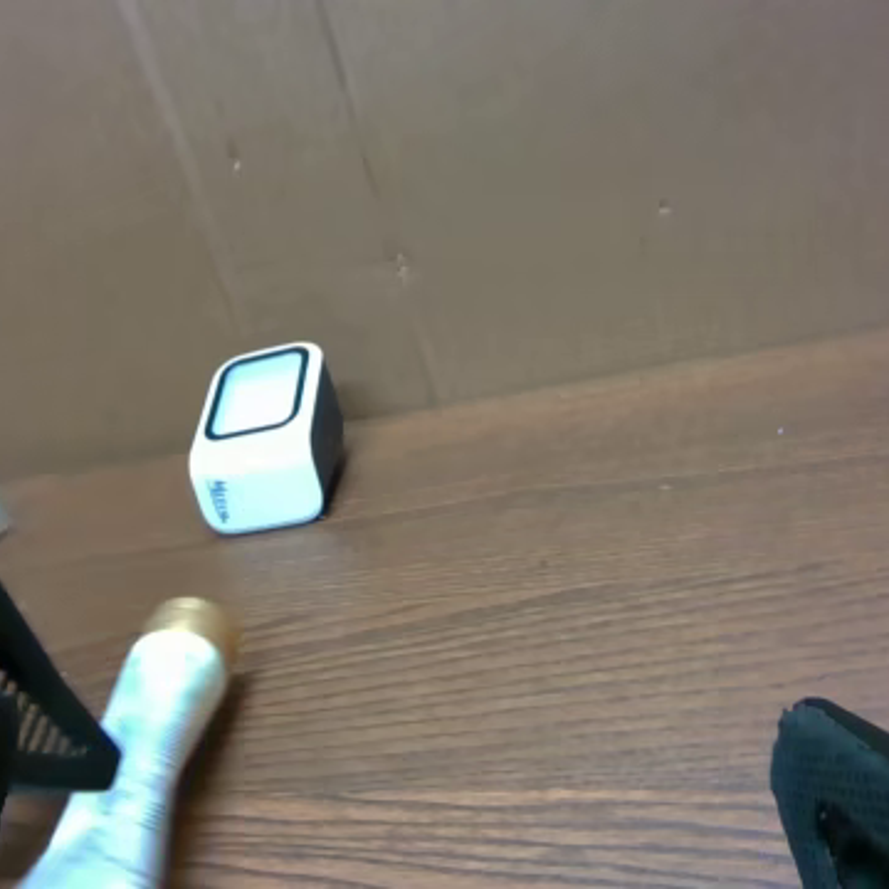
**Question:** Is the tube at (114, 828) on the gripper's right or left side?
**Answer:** left

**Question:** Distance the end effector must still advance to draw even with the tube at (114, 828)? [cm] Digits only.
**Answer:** 13.5

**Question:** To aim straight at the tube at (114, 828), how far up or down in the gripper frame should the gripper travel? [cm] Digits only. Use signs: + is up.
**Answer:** -18.0

